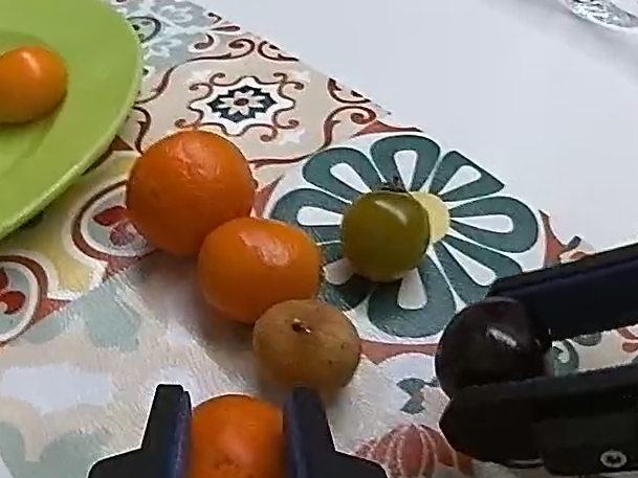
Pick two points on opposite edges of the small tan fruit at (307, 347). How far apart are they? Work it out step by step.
Real span ≈ 2.7 cm
Edges: (253, 347), (359, 347)
Span in pixels = 359 − 253 = 106 px
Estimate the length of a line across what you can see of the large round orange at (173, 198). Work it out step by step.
Real span ≈ 3.9 cm
Edges: (136, 226), (238, 150)
Span in pixels = √((238 − 136)² + (226 − 150)²) = 127 px
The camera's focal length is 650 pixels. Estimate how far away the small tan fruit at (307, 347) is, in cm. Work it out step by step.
Distance from the camera = focal length × real span ÷ span in pixels = 650 × 2.7 ÷ 106 = 16.6 cm
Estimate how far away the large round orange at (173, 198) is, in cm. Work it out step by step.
Distance from the camera = focal length × real span ÷ span in pixels = 650 × 3.9 ÷ 127 = 20.0 cm
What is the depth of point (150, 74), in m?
0.288
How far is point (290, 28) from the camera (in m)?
0.310
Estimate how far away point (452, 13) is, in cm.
31.9
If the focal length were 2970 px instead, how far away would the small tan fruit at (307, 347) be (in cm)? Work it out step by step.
Distance from the camera = focal length × real span ÷ span in pixels = 2970 × 2.7 ÷ 106 = 75.7 cm
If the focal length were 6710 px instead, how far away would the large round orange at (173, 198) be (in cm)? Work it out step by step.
Distance from the camera = focal length × real span ÷ span in pixels = 6710 × 3.9 ÷ 127 = 206.1 cm
